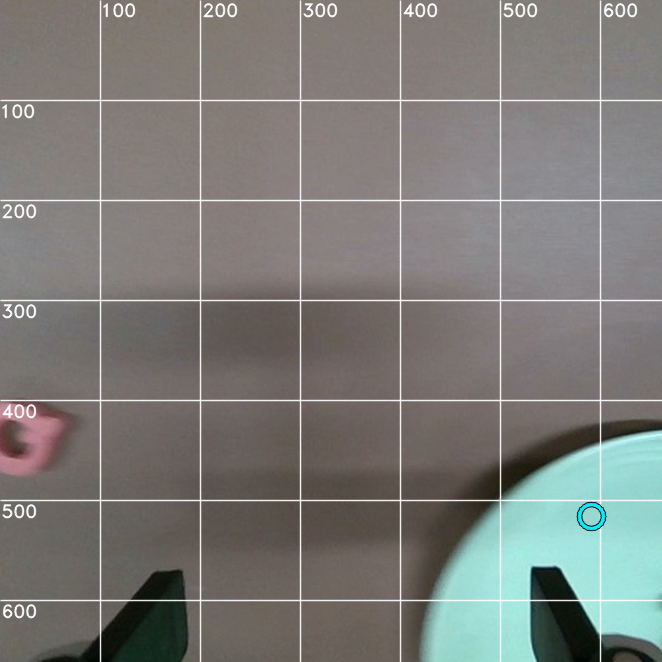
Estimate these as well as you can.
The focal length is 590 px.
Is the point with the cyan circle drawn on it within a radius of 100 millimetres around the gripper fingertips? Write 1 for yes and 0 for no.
0
